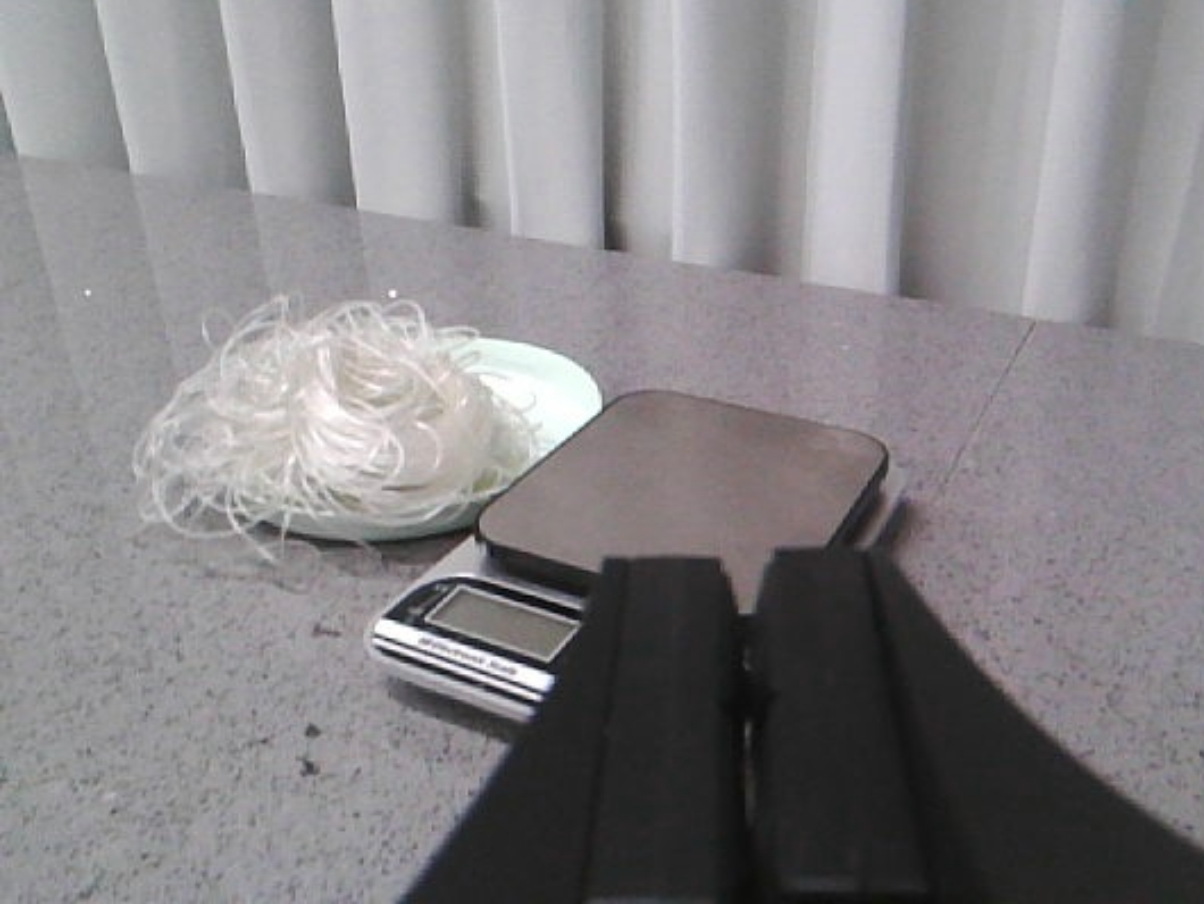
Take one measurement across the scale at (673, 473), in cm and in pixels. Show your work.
True span: about 21.8 cm
Edges: (375, 660), (832, 427)
Span in the image = sqrt((832 - 375)^2 + (660 - 427)^2) = 513 px
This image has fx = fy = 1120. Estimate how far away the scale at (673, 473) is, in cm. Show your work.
Distance from the camera = focal length * true span / span in the image = 1120 * 21.8 / 513 = 47.6 cm
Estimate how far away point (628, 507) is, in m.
0.456
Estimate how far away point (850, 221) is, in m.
0.785
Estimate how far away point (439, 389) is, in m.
0.499
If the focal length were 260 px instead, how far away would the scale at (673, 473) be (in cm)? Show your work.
Distance from the camera = focal length * true span / span in the image = 260 * 21.8 / 513 = 11.0 cm
